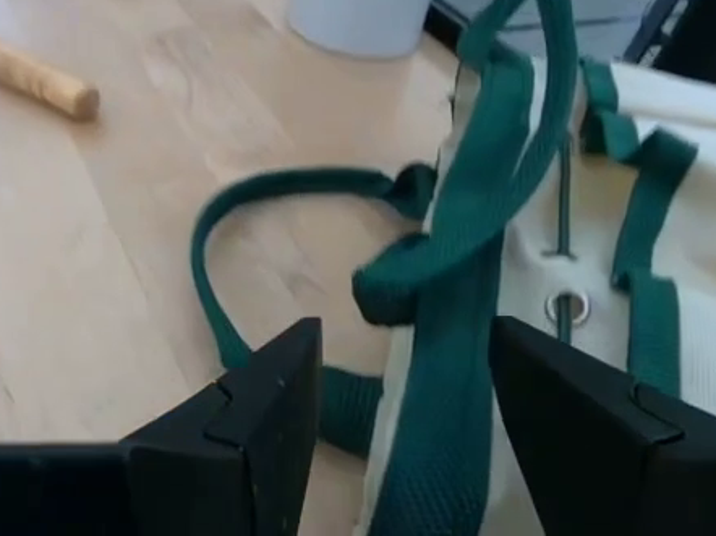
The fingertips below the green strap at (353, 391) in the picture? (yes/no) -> no
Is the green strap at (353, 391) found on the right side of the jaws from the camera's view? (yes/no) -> no
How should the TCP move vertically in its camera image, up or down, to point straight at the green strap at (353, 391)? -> down
